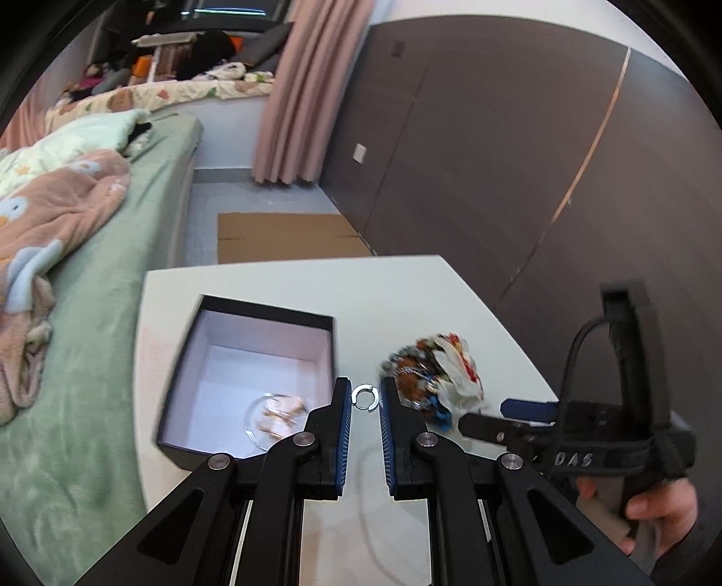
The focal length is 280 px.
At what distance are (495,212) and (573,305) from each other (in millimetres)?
340

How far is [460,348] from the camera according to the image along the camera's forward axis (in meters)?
0.25

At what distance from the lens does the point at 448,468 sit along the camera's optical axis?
65 mm

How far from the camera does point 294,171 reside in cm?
144.8

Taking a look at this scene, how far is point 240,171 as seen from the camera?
4.609ft

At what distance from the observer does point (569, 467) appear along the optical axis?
0.10 metres

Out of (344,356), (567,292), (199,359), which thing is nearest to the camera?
(199,359)

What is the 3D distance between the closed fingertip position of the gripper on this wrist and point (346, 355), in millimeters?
129

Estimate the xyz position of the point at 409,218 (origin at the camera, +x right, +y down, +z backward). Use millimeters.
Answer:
(176, -362, -1009)

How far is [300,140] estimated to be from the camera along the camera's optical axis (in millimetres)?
1307

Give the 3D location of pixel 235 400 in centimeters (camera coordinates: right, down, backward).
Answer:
(-9.8, 6.6, -19.0)

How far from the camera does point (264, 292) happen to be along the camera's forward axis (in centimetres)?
28.2

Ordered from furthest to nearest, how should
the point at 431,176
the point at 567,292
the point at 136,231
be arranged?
the point at 431,176
the point at 567,292
the point at 136,231

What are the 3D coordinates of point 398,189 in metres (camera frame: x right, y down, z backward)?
(0.142, -0.506, -1.043)

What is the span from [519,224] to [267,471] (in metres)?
0.78

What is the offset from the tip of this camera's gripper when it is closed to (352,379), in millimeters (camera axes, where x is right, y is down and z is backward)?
(-9, 24, -111)

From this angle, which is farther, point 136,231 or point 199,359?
point 136,231

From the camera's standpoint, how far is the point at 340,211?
1.47m

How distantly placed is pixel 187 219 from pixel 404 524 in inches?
53.85

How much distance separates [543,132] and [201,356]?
0.84m

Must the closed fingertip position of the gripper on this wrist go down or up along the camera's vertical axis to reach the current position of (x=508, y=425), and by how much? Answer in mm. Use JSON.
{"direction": "down", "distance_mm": 34}

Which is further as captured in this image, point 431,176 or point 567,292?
point 431,176

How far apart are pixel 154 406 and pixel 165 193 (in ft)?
1.53

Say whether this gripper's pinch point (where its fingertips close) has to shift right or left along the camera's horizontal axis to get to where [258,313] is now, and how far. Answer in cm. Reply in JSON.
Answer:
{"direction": "left", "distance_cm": 7.7}

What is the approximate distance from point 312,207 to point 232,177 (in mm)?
565

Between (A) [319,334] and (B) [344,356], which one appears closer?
(A) [319,334]

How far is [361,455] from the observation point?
19.3cm
